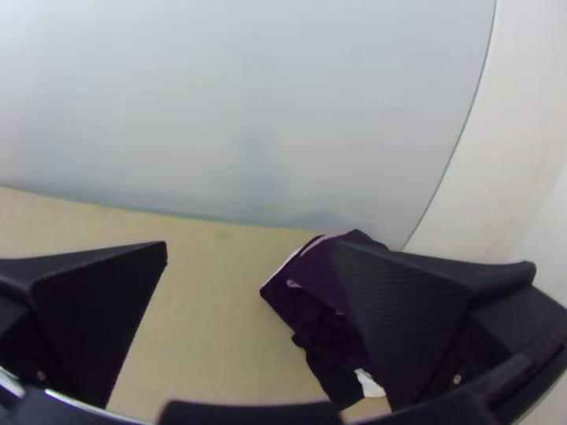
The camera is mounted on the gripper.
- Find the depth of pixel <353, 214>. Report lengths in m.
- 0.735 m.
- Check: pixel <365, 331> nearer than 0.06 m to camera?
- No.
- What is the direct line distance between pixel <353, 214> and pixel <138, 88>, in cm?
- 61.6 cm.
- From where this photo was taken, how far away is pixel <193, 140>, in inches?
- 21.1 in.
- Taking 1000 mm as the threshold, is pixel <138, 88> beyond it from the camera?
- No.
